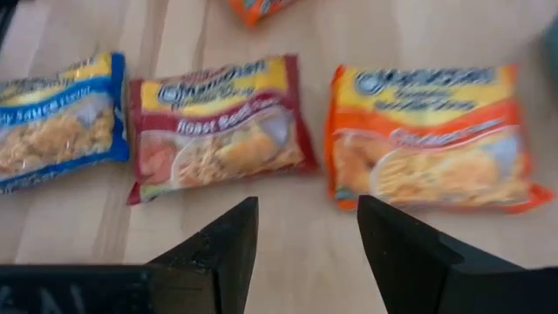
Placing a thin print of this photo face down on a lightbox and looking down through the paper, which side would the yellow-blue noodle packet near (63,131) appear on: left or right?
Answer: Right.
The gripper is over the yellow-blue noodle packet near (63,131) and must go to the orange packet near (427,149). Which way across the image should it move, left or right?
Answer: Right.
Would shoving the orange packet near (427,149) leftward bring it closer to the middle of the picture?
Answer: Yes.
